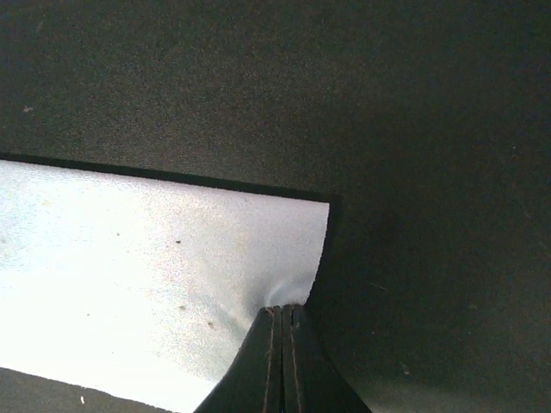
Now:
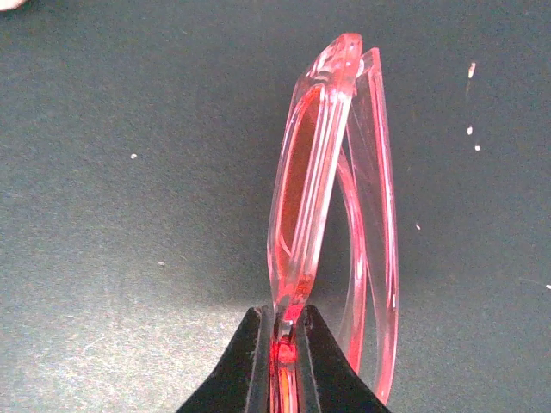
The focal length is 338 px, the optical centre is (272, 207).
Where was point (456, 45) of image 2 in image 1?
out of view
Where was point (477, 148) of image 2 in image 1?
out of view
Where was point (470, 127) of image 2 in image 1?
out of view
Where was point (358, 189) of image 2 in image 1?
out of view
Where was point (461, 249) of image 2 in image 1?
out of view
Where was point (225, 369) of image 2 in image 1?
on the gripper
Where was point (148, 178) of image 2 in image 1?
out of view
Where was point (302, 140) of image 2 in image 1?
out of view
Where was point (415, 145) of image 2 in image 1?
out of view
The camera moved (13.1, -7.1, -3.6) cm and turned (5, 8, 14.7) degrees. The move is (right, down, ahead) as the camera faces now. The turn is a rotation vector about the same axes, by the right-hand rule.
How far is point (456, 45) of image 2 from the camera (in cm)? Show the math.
In image 1: out of view, so can't triangulate
Estimated depth ≈ 11.8 cm
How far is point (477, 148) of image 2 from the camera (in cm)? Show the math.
In image 1: out of view, so can't triangulate
Estimated depth ≈ 12.2 cm
